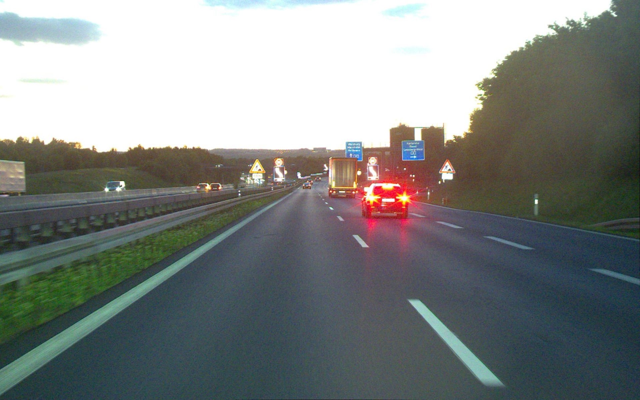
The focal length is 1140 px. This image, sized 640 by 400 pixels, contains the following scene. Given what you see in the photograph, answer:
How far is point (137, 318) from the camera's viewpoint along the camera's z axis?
1266 cm

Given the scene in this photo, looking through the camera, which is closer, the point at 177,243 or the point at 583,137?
the point at 177,243

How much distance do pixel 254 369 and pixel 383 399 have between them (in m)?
1.59

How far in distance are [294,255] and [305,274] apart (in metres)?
4.79

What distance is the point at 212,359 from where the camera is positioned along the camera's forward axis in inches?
389

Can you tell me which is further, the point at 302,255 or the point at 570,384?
the point at 302,255

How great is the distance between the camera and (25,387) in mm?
8394

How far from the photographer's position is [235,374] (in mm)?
8911

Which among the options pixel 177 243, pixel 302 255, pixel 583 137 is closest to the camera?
pixel 302 255

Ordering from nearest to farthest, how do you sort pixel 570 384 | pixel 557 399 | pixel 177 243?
1. pixel 557 399
2. pixel 570 384
3. pixel 177 243

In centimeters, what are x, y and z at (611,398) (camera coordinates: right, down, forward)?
(209, 143, 811)

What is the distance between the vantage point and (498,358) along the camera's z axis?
32.5 feet

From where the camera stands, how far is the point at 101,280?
16.0 meters

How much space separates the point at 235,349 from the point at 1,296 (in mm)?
3973

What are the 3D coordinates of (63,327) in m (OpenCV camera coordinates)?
(-2.68, 1.38, 12.02)

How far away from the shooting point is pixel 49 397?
806 cm

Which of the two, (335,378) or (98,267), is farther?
(98,267)

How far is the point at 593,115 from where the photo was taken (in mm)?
64138

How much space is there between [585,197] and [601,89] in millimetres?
12541

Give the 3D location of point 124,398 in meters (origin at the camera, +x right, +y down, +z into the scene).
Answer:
(-1.36, 1.41, 8.04)

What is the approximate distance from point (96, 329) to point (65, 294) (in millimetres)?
2874

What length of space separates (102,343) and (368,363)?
2687 millimetres

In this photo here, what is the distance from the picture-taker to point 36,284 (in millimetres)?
14417
